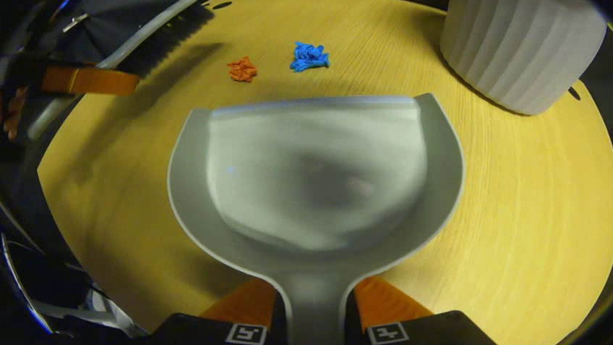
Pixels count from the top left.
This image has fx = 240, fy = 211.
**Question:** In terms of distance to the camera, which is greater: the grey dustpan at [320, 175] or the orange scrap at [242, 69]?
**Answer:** The orange scrap.

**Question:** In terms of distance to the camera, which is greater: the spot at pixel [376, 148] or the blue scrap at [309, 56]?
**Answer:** The blue scrap at [309, 56].

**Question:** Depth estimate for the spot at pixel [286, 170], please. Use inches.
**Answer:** 6.8 inches.

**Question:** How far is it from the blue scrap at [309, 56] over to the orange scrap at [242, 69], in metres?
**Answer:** 0.077 metres.

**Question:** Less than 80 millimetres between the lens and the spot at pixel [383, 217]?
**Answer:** Nope.

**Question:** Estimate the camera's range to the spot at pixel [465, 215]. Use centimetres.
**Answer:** 15.3 centimetres.

